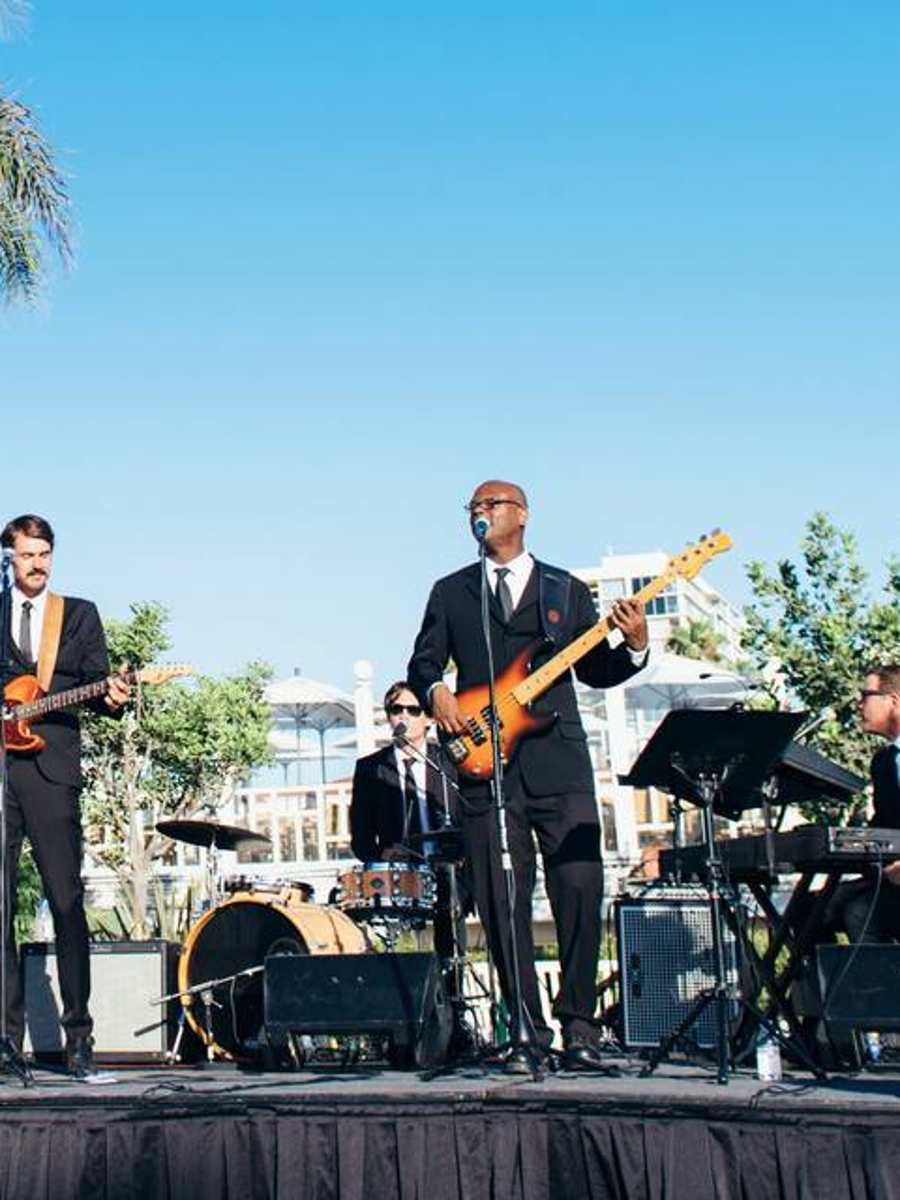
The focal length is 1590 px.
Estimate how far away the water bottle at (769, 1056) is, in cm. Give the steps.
Edges: (765, 1029), (771, 1084)
Physical size ≈ 18.4 cm
Size in the image = sqrt((771 - 765)^2 + (1084 - 1029)^2) = 55 px
Distance = focal length * physical size / size in the image = 1590 * 18.4 / 55 = 531.9 cm
